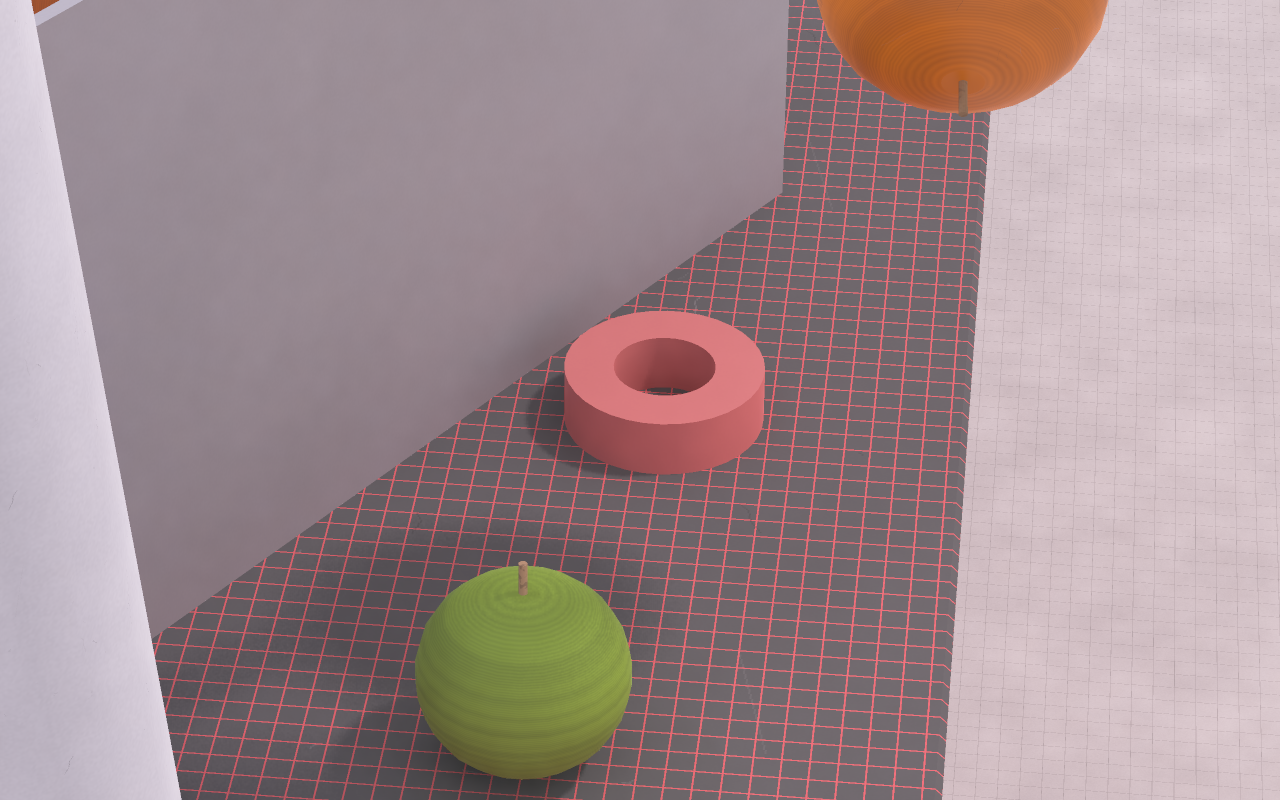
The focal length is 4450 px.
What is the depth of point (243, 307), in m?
1.286
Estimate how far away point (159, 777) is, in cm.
73.0
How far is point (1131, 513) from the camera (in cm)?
249.0
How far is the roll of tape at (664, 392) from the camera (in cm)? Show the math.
Physical size ≈ 6.2 cm
Endpoints: (564, 392), (763, 392)
Size in pixels = 763 − 564 = 199 px
Distance = focal length × physical size ÷ size in pixels = 4450 × 6.2 ÷ 199 = 138.6 cm
